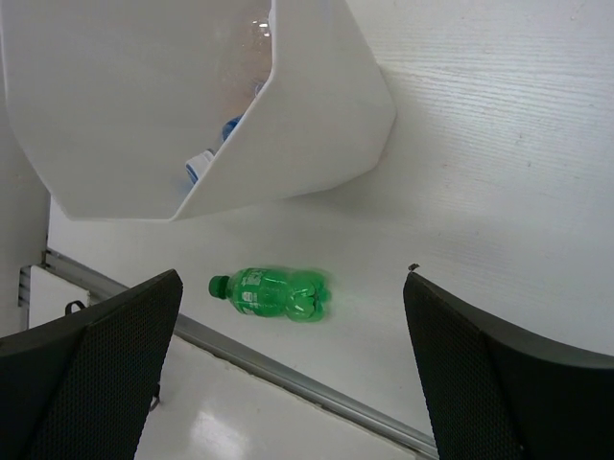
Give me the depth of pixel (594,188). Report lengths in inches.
13.2 inches
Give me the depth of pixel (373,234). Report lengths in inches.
17.1 inches
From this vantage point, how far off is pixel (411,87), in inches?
15.8 inches
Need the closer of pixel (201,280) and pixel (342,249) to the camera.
Pixel (342,249)
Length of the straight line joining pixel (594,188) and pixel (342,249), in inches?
10.0 inches
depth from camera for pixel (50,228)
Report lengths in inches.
29.0 inches
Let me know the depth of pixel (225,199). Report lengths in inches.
9.5 inches
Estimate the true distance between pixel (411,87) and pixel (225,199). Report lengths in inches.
10.4 inches
